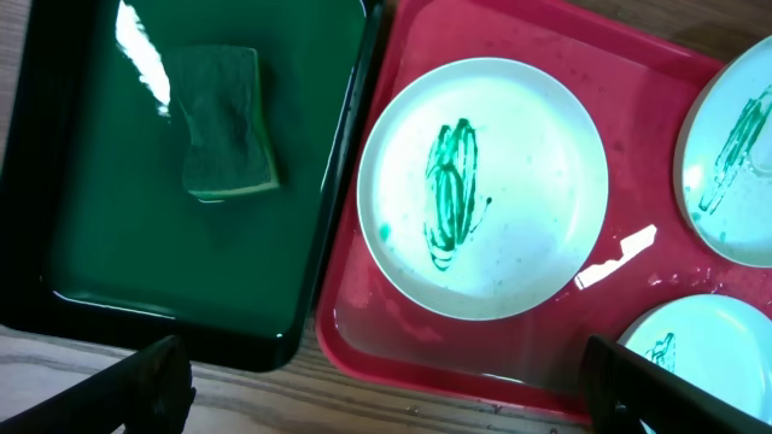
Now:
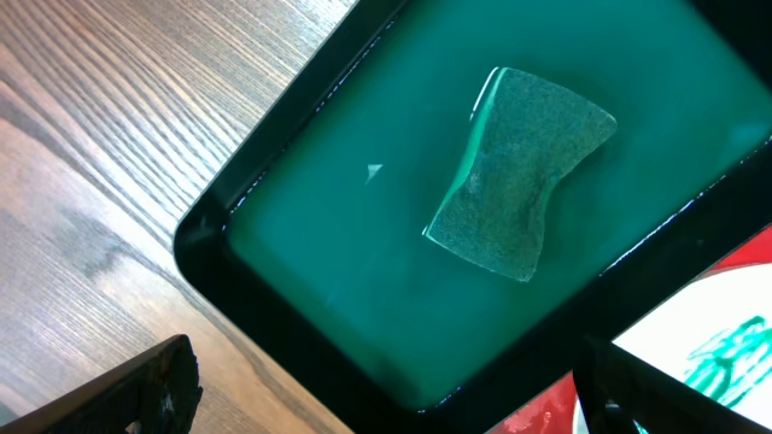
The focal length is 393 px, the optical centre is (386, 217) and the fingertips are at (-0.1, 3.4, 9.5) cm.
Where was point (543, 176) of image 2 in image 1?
[238, 110]
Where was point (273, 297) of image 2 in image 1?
[119, 315]
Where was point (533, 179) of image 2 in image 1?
[228, 113]
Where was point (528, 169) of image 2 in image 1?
[217, 107]
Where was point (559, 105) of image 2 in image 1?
[207, 57]
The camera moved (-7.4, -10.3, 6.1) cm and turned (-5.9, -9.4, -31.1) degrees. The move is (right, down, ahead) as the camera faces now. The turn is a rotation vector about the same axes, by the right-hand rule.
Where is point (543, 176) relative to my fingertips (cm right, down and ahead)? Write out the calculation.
Match in image 1: (238, 110)
Lens distortion: small
With the camera's turn undone = (238, 110) rotated by (5.9, 9.4, 31.1) degrees = (387, 26)
Shift in x = 387 - 543 = -156 px
Pixels from centre = 387 - 386 = 1 px
Depth = (focal length · move right - pixels from centre · move ahead) / shift = (393 · (-7.4) - 1 · 6.1) / (-156) = (-2908.2 - 6.1) / (-156) = -2914.3 / (-156) = 18.7 cm
Right of the camera = (x - centre x) · depth / focal length = (543 - 386) · 18.7 / 393 = 7.5 cm
Down from the camera = (y - centre y) · depth / focal length = (176 - 217) · 18.7 / 393 = -2.0 cm
From the fingertips = (right, down, depth) - fingertips = (7.5, -2.0, 18.7) - (-0.1, 3.4, 9.5) = (7.6, -5.4, 9.2) cm
Between the fingers? no
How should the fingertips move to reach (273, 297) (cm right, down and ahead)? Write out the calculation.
Match in image 1: (119, 315)
Lens distortion: small
With the camera's turn undone = (119, 315) rotated by (5.9, 9.4, 31.1) degrees = (202, 147)
Shift in y = 147 - 297 = -150 px
Pixels from centre = 147 - 217 = -70 px
Depth = (focal length · move down - pixels from centre · move ahead) / shift = (393 · (-10.3) - (-70) · 6.1) / (-150) = (-4047.9 - (-427)) / (-150) = -3620.9 / (-150) = 24.1 cm
Right of the camera = (x - centre x) · depth / focal length = (273 - 386) · 24.1 / 393 = -6.9 cm
Down from the camera = (y - centre y) · depth / focal length = (297 - 217) · 24.1 / 393 = 4.9 cm
From the fingertips = (right, down, depth) - fingertips = (-6.9, 4.9, 24.1) - (-0.1, 3.4, 9.5) = (-6.8, 1.5, 14.6) cm
Between the fingers? no
